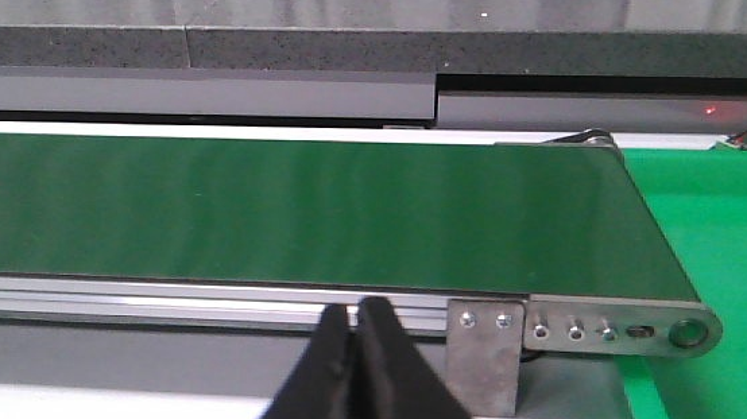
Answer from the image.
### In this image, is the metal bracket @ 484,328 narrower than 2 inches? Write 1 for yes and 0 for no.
1

